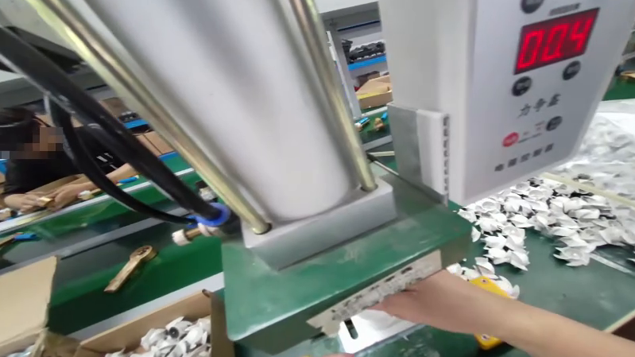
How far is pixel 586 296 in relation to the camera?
30.5 centimetres

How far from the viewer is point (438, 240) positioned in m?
0.118

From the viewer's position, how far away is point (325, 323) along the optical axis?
116 millimetres

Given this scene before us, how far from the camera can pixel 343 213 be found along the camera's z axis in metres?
0.120

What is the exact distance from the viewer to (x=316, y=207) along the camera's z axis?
122 mm

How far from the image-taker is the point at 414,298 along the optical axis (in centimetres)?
20.4

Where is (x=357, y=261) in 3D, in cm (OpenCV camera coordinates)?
(1.9, 5.1, 11.9)

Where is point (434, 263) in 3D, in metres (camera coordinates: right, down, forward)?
(0.058, 0.055, 0.125)

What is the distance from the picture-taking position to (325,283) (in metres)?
0.114

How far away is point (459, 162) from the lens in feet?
0.368

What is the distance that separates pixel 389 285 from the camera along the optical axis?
122 millimetres
